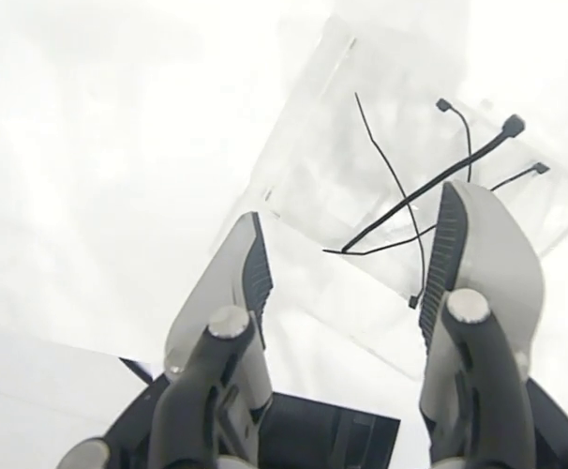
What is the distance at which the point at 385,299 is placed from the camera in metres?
0.199

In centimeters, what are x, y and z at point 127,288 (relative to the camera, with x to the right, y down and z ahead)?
(-8.3, 2.8, 24.7)

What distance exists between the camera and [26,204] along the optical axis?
240 mm

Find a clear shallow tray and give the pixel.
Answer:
(312, 124)

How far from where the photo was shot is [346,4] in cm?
14.5

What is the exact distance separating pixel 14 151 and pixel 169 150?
83 mm

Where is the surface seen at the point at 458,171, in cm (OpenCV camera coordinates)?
(7.2, -2.6, 15.9)

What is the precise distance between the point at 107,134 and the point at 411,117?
0.456 ft

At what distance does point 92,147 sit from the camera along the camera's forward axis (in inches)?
8.30

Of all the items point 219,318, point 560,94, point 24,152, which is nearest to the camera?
point 219,318

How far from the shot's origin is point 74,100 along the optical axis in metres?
0.202

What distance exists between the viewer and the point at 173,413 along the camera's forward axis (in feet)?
0.251

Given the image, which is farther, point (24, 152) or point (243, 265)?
point (24, 152)

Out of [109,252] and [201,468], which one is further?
[109,252]

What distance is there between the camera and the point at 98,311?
262mm

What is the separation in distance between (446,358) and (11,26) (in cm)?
21.8

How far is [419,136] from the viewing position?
158 mm

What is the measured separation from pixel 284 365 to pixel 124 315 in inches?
3.78
